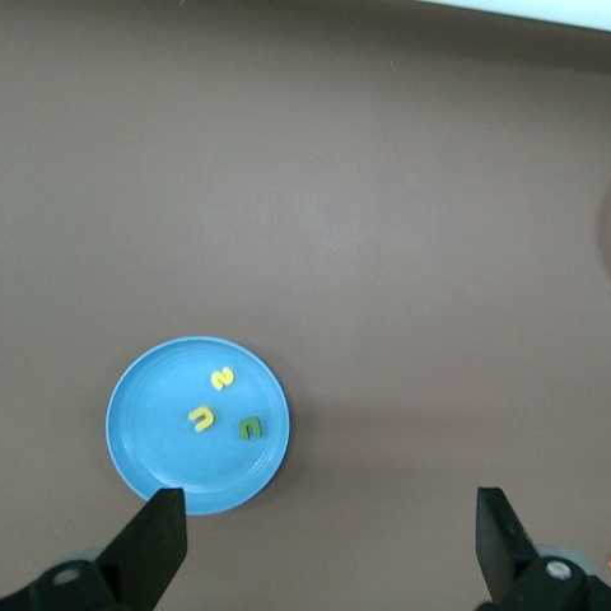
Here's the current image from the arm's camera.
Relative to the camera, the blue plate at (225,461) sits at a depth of 56.6cm.
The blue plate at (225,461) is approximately 19.8cm in width.
